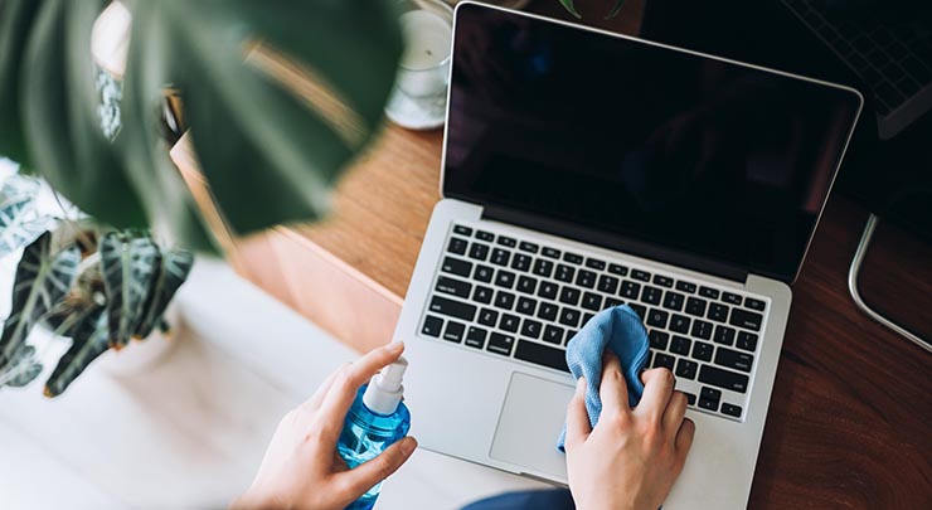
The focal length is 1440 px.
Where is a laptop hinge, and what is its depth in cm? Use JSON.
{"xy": [613, 242], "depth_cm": 124.0}
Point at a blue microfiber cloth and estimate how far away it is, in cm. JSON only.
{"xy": [595, 345], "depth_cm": 116.7}
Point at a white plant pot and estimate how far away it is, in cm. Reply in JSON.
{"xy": [141, 350], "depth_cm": 154.5}
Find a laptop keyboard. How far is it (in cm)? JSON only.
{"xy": [582, 287], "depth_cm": 123.1}
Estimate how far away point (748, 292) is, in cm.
122.6
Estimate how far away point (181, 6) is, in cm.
80.5
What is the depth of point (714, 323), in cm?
121.8
